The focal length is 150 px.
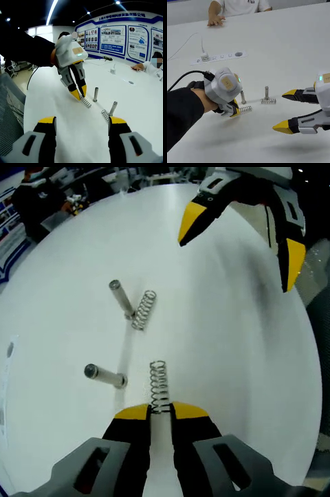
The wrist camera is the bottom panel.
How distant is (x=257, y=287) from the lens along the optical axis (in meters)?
0.179

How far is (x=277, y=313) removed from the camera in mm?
157

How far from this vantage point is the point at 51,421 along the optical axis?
0.411 feet

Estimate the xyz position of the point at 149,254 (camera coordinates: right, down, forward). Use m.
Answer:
(-0.026, -0.139, 0.236)

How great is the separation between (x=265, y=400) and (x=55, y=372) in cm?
26.5

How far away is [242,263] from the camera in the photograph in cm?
20.3

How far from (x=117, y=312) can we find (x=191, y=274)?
0.118m

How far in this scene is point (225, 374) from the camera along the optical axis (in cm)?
13.6

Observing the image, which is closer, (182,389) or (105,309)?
(182,389)

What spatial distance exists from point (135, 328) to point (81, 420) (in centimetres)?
13.2

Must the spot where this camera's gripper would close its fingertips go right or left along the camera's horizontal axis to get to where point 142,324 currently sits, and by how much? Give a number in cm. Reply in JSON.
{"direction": "left", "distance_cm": 2.4}

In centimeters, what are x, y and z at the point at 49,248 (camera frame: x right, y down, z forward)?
(-50.2, -37.4, 41.2)

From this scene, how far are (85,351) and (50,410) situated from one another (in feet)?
0.345

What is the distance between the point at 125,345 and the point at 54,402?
0.132 metres

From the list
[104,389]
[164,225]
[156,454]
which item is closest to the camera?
[156,454]

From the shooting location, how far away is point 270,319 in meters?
0.155

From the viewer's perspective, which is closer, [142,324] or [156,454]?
[156,454]

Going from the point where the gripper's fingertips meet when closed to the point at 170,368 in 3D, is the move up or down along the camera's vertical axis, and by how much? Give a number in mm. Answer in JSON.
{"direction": "up", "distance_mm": 24}

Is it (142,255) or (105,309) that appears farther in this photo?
(142,255)

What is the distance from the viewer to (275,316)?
0.509 ft

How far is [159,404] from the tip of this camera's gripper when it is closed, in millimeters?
19

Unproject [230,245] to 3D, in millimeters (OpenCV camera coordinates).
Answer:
(130, -168, 229)

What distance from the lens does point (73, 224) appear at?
0.523 meters

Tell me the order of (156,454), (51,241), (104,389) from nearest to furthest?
(156,454) < (104,389) < (51,241)

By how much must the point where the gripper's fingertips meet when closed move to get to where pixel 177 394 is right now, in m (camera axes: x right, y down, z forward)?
(0.016, -0.001, 0.020)

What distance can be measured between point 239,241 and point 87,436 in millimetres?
414

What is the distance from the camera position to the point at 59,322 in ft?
0.639
